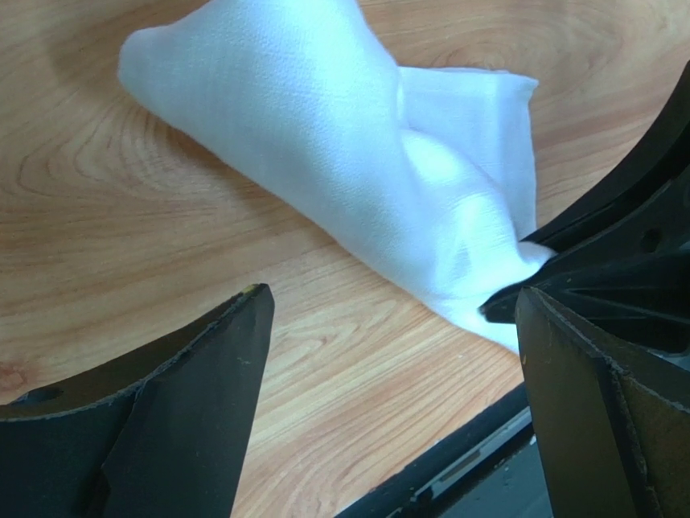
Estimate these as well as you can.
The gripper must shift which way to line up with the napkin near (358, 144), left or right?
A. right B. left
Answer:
B. left
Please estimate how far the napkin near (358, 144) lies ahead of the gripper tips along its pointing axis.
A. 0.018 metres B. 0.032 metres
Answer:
B. 0.032 metres
